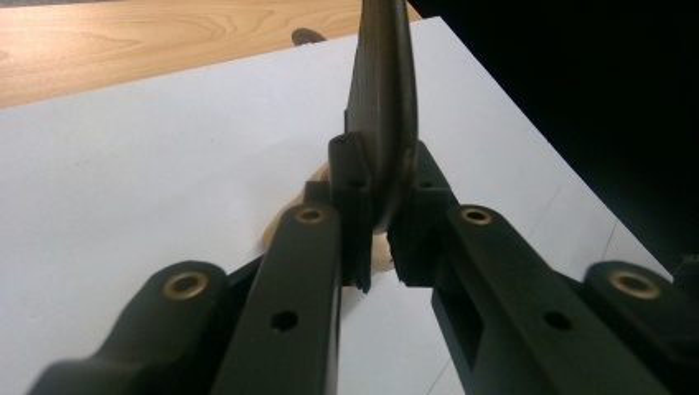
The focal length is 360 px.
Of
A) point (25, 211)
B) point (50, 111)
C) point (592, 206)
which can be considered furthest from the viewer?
point (592, 206)

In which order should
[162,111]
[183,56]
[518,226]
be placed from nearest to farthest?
1. [162,111]
2. [183,56]
3. [518,226]

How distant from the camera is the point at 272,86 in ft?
1.028

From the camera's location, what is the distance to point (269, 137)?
0.286m

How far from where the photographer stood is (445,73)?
47.1 centimetres

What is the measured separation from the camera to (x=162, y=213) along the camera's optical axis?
8.69 inches

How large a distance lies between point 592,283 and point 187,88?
0.285 meters

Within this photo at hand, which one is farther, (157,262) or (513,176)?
(513,176)

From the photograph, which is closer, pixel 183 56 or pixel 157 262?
pixel 157 262

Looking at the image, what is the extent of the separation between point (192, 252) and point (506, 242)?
0.195m

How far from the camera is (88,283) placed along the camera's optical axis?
0.610 feet

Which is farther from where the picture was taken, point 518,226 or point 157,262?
point 518,226

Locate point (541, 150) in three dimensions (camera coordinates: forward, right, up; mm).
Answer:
(498, 268, 66)

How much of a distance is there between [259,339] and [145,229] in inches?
7.62

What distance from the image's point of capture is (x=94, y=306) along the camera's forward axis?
0.183 m

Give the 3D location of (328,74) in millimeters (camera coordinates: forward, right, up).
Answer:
(357, -21, 123)

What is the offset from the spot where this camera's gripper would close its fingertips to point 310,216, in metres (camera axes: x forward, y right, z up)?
(-0.023, -0.014, -0.009)

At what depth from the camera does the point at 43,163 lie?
0.202 m

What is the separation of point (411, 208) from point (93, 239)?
19.4cm

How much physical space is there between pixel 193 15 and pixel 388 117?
34.0 cm

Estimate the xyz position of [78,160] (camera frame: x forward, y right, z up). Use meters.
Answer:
(0.212, -0.162, 0.022)

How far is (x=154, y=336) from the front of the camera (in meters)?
0.051

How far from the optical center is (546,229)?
0.411m

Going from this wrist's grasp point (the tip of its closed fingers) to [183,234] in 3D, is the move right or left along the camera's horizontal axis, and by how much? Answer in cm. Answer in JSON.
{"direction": "left", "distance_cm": 10.7}

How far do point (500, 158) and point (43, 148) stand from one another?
429 millimetres

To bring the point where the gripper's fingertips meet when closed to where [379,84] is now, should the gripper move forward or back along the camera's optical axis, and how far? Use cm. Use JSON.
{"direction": "back", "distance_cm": 2.9}

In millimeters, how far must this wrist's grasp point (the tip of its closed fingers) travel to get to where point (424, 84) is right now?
362
